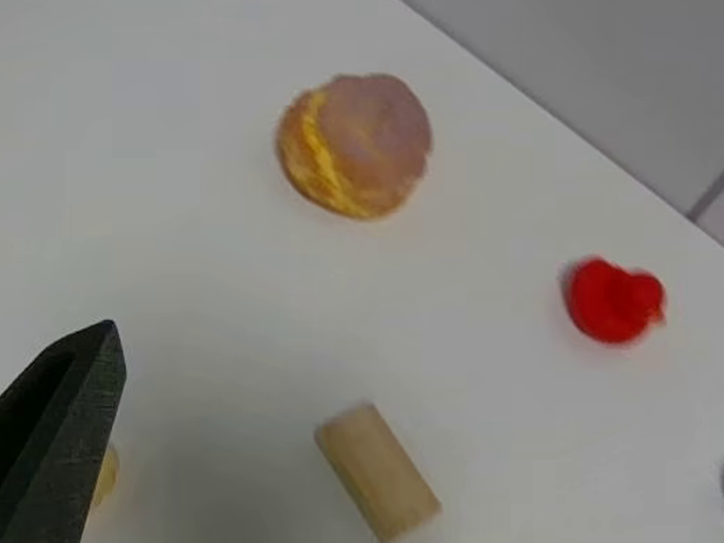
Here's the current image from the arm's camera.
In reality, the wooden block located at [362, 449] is 0.032 m wide.
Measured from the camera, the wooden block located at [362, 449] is 0.413 m away.
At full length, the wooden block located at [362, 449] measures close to 0.062 m.
